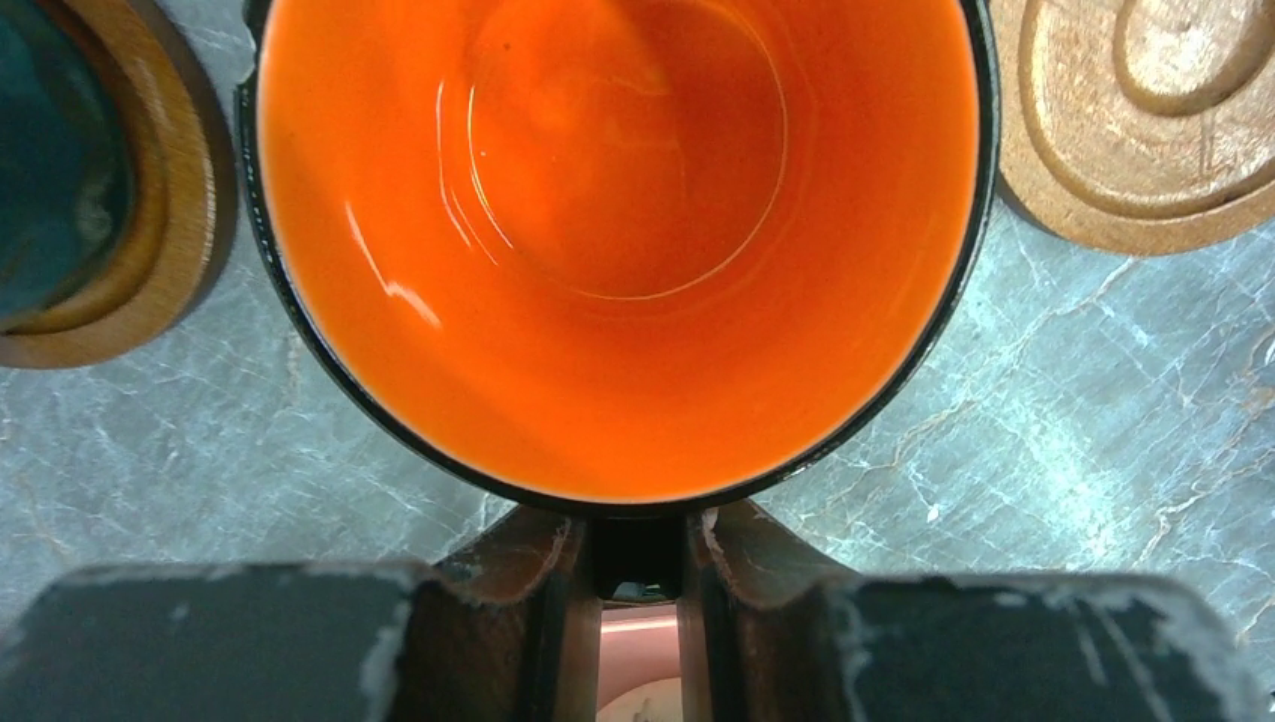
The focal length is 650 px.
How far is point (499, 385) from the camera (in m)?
0.107
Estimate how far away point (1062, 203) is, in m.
0.164
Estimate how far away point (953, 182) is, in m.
0.088
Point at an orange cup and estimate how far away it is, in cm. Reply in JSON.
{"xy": [617, 226], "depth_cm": 15.4}
